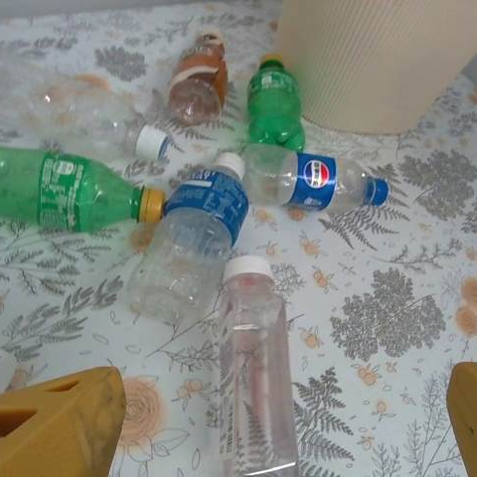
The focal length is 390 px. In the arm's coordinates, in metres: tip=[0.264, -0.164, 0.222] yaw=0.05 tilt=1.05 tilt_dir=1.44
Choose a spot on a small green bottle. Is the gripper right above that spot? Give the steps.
Small green bottle: pixel (274, 104)
Where the gripper would land: (192, 454)
Error right in the picture: about 0.043 m
Error up in the picture: about 0.321 m
Picture right, in the arm's axes = (cos(yaw), sin(yaw)) = (cos(0.05), sin(0.05)) = (0.999, 0.050)
Picture up, in the arm's axes = (-sin(yaw), cos(yaw)) = (-0.050, 0.999)
Move = error right * picture right + error up * picture up = 0.043 * (0.999, 0.050) + 0.321 * (-0.050, 0.999) = (0.027, 0.323) m
New position = tip + move = (0.264, -0.164) + (0.027, 0.323) = (0.291, 0.159) m
Length of the move = sqrt(0.027^2 + 0.323^2) = 0.324 m
Lined up (within 0.02 m)? 0.324 >= 0.02, so no
